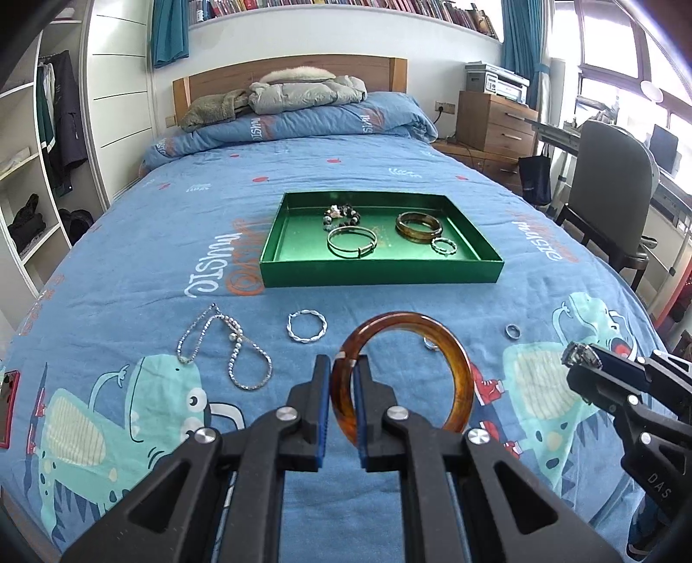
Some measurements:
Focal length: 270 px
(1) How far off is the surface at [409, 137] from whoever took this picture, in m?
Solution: approximately 1.211 metres
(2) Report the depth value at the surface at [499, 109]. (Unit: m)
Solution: approximately 1.204 metres
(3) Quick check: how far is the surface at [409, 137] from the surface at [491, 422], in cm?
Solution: approximately 140.4 centimetres
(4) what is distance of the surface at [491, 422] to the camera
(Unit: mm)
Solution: approximately 184 millimetres
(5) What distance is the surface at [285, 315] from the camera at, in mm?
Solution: approximately 272 millimetres
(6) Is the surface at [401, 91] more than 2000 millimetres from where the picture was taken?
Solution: no
